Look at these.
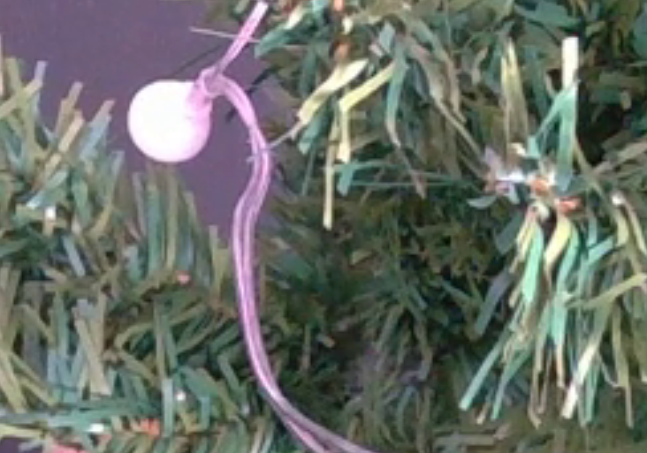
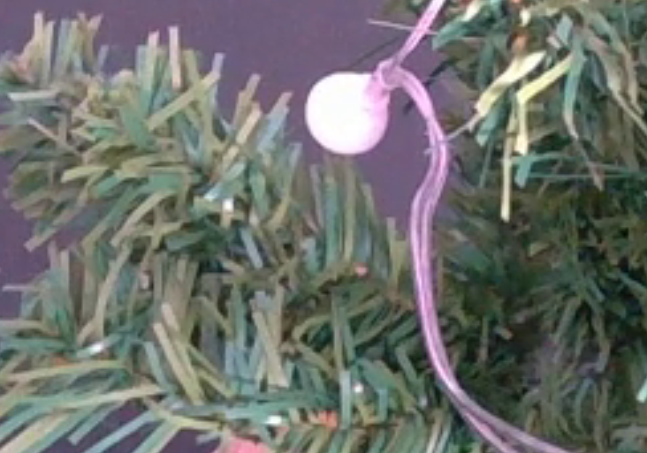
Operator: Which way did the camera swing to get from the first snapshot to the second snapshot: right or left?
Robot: Left.
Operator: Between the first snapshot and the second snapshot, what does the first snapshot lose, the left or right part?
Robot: Left.
